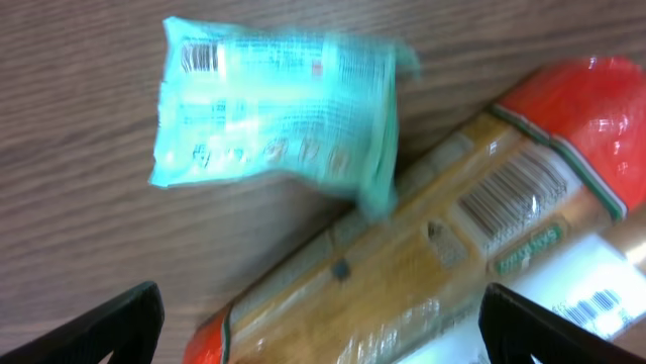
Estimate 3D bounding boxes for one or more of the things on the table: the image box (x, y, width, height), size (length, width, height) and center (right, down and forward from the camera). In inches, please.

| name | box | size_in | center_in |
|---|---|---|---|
| light blue plastic packet | [150, 17, 268, 201] | [4.8, 3.2, 1.5] | [-0.8, -1.3, 6.3] |

